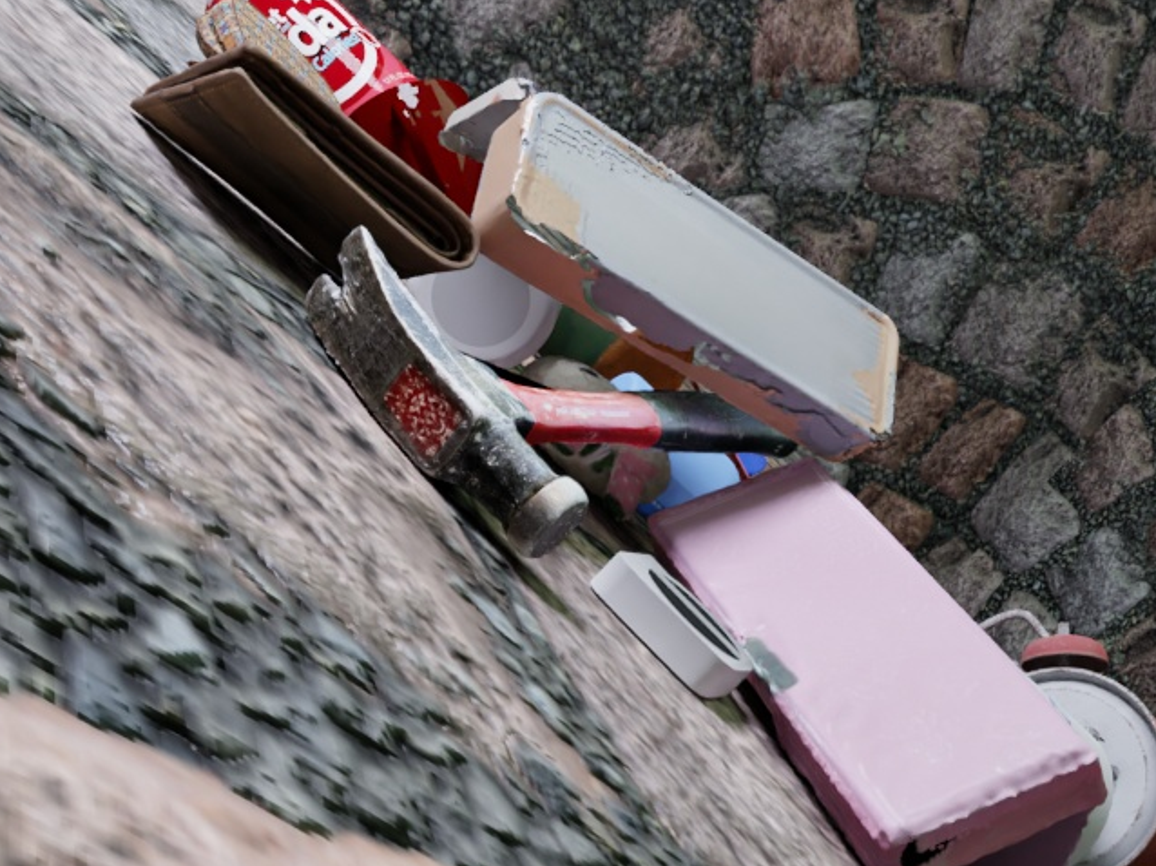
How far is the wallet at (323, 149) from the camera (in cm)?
65.1
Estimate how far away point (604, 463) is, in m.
0.752
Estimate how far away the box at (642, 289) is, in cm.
74.6
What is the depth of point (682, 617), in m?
0.619
